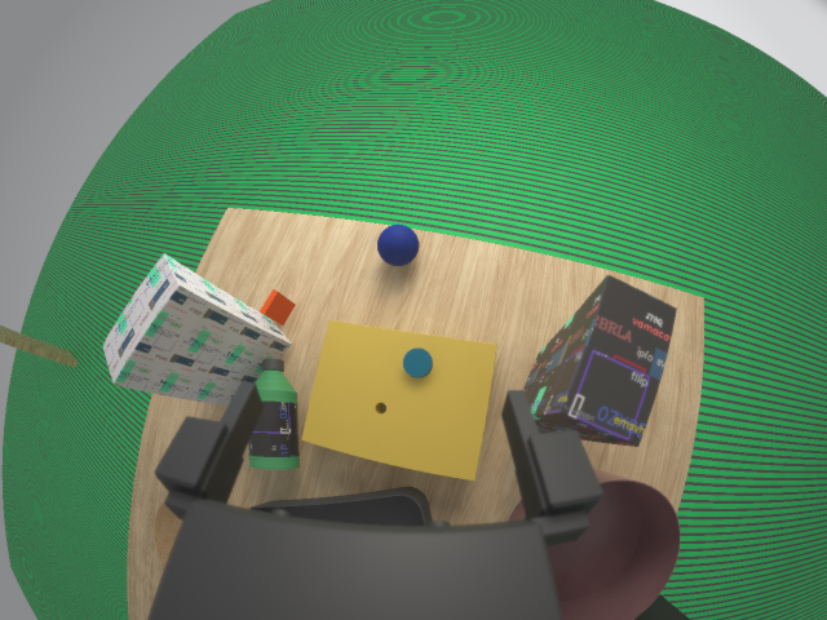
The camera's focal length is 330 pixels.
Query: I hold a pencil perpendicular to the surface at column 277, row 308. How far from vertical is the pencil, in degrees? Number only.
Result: 89
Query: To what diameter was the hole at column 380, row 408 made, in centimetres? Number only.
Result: 1.3
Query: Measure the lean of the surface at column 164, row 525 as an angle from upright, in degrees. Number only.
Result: 45
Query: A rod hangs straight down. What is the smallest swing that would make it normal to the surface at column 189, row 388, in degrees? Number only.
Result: 90
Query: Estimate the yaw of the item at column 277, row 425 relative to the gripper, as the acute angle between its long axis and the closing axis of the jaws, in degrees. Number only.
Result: 85
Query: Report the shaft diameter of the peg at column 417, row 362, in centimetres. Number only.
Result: 3.2
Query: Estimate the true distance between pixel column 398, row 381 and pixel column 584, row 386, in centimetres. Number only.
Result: 23.0
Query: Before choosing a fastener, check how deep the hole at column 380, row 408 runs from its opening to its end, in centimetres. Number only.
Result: 1.4
